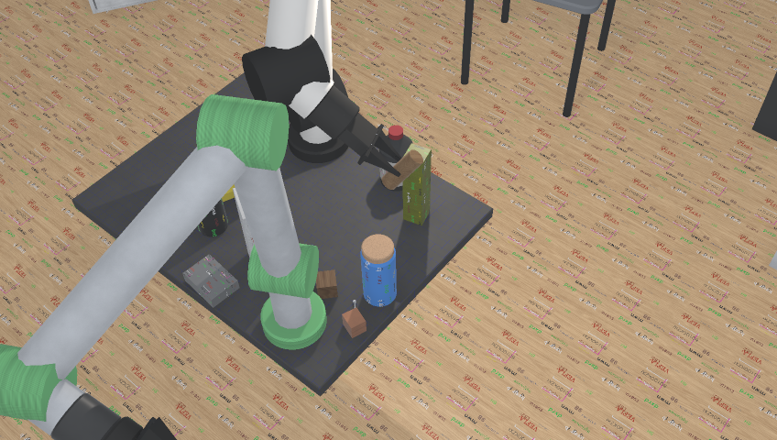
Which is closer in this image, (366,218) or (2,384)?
(2,384)

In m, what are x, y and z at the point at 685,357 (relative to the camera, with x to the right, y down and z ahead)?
(0.814, 0.375, 2.380)

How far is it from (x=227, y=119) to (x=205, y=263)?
609 mm

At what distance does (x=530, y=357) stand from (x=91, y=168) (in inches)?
61.05

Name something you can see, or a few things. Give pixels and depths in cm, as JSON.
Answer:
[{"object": "block", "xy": [326, 284], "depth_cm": 163.1}]

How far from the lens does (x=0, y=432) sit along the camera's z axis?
228.2 centimetres

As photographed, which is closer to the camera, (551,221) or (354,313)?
(354,313)

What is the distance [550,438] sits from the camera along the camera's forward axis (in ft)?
7.346

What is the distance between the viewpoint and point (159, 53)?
3.223 meters

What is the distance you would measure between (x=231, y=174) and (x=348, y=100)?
1.180ft

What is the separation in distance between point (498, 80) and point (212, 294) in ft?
5.740

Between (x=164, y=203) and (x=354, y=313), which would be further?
(x=354, y=313)

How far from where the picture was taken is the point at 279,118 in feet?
3.789

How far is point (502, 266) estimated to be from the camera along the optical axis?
2.584 metres

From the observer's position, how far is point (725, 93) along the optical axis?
302.6 cm

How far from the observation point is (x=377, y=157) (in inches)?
57.30

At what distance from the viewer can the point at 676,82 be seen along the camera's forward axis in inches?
120.83

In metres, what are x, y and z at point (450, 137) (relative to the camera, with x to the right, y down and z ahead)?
(0.208, -0.279, 2.923)
